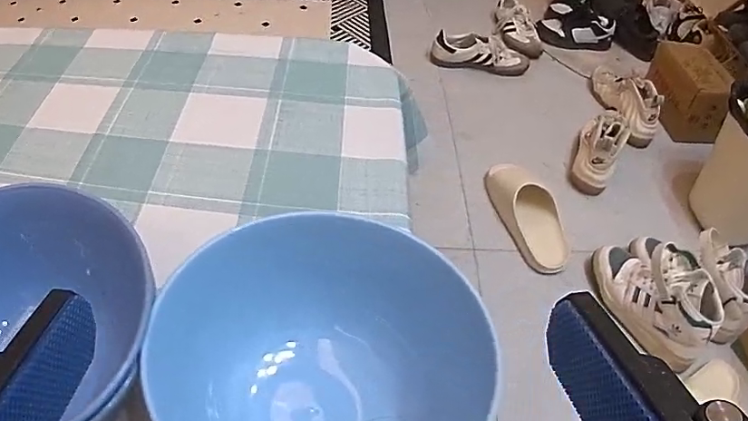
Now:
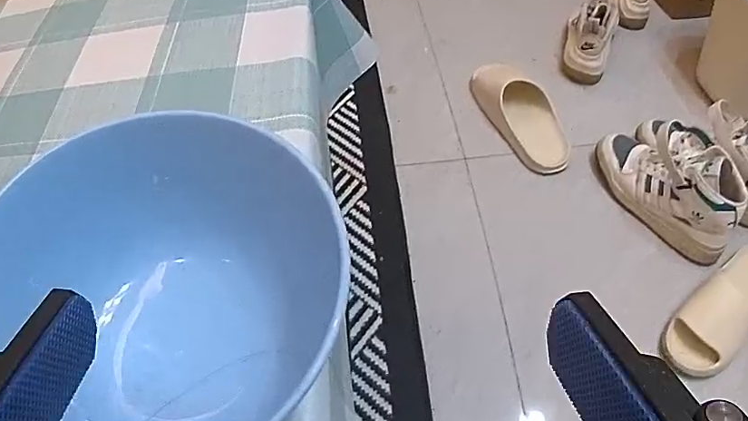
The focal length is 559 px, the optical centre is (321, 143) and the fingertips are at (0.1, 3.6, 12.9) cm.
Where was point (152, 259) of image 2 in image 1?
[312, 330]
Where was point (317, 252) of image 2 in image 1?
[465, 348]
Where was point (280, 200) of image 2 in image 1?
[431, 303]
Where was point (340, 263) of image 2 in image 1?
[493, 362]
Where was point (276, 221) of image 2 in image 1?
[427, 318]
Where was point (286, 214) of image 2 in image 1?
[439, 315]
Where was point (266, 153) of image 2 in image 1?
[423, 264]
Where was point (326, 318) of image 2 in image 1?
[483, 401]
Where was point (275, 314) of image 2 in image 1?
[413, 388]
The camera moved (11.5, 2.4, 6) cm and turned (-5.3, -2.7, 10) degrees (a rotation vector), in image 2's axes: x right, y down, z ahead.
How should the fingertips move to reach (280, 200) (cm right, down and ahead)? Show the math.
Same point in image 1: (431, 303)
Lens distortion: small
With the camera's turn undone = (431, 303) rotated by (5.3, 2.7, -10) degrees = (478, 227)
Parallax in x = 478 - 280 = 198 px
Pixels from centre = 478 - 321 = 157 px
Depth = (focal length * move right - pixels from centre * move ahead) / parallax = (559 * 11.5 - 157 * 6) / 198 = (6428.5 - 942) / 198 = 5486.5 / 198 = 27.7 cm
Right of the camera = (x - centre x) * depth / focal length = (280 - 321) * 27.7 / 559 = -2.0 cm
Down from the camera = (y - centre y) * depth / focal length = (200 - 143) * 27.7 / 559 = 2.8 cm
Offset = (right, down, depth) - fingertips = (-2.0, 2.8, 27.7) - (0.1, 3.6, 12.9) = (-2.1, -0.8, 14.8) cm
Would closing now pinch that exact spot? no
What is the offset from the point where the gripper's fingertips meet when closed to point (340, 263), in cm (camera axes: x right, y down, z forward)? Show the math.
Same point in image 1: (493, 362)
Lens distortion: too large to triangulate
Estimated depth ≈ 21.4 cm
Right of the camera = (x - centre x) * depth / focal length = (340 - 321) * 21.4 / 559 = 0.7 cm
Down from the camera = (y - centre y) * depth / focal length = (263 - 143) * 21.4 / 559 = 4.6 cm
Offset = (right, down, depth) - fingertips = (0.7, 4.6, 21.4) - (0.1, 3.6, 12.9) = (0.6, 1.0, 8.5) cm
Would closing now pinch that exact spot? no
